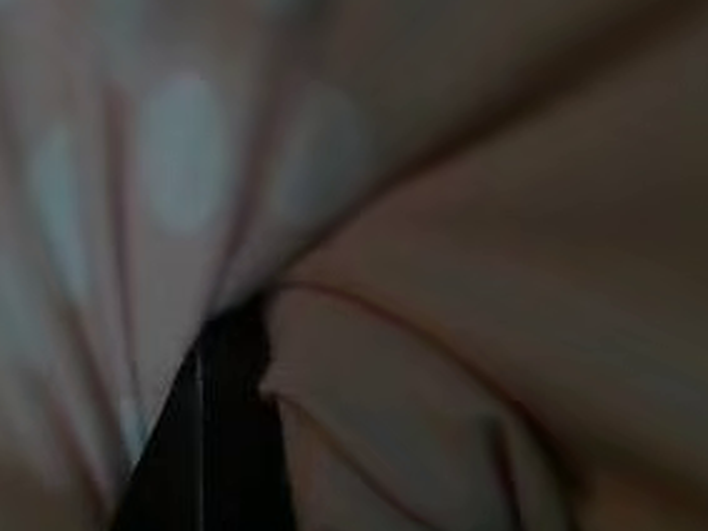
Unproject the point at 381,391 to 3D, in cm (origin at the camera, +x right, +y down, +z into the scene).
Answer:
(0.2, 1.0, 8.0)

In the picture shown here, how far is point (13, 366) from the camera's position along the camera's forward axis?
0.325 ft

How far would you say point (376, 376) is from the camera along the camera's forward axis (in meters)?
0.081

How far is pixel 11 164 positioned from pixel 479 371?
5.4 centimetres

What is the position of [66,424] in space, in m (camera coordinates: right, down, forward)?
(-0.027, 0.015, 0.095)

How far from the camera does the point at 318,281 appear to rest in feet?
0.296

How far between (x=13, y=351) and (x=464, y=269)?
0.150 feet

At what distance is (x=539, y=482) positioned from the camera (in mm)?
76

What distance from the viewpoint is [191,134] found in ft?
0.314

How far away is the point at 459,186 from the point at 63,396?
0.042 m

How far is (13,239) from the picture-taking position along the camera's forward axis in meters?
0.103

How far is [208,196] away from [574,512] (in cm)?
4.1

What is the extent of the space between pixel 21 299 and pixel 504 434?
0.051 m

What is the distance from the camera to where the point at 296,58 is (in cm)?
9.4

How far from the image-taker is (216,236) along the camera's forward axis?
0.092m

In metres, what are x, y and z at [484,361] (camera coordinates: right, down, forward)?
(0.010, 0.007, 0.083)

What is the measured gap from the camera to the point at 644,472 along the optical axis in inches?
3.13

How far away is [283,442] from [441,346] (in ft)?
0.050
